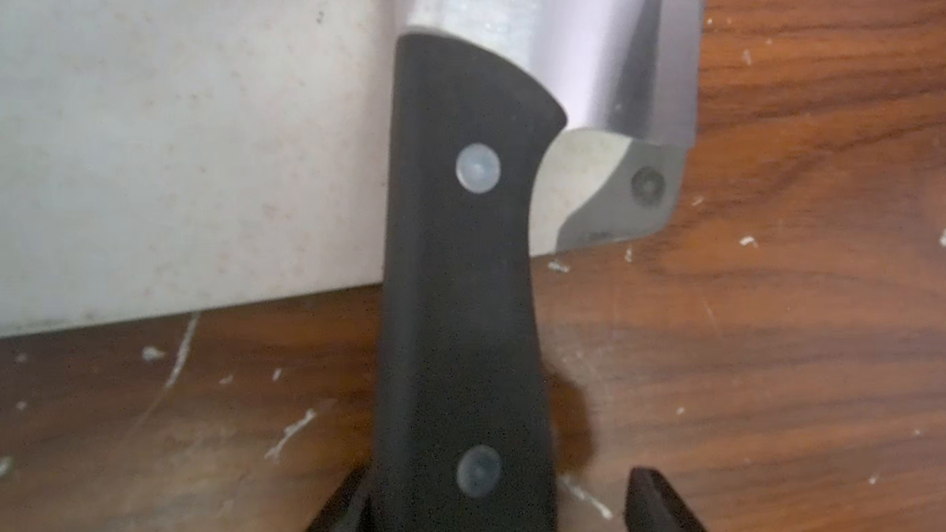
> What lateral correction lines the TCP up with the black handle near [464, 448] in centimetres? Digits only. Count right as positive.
-0.6
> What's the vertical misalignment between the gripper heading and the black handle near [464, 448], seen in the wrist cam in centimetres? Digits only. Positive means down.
-2.2
